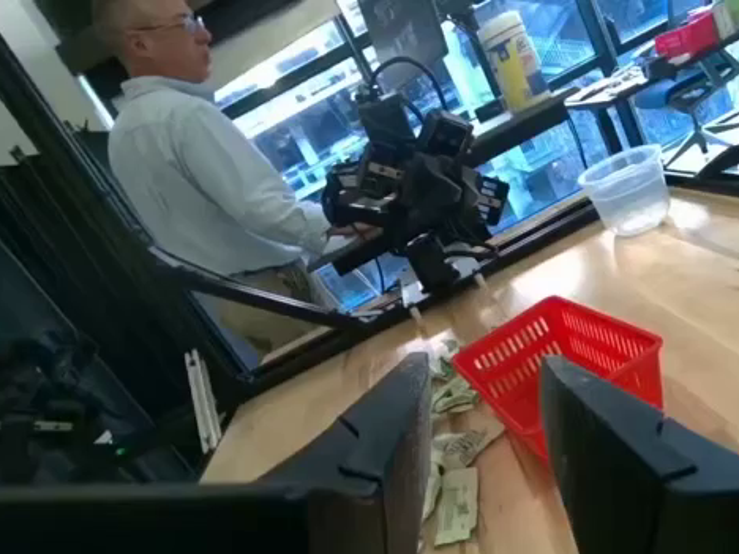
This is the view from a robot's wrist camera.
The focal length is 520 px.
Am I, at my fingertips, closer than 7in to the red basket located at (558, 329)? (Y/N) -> N.
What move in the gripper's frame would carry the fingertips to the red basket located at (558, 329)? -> Right 3.7in / down 5.6in / forward 12.7in.
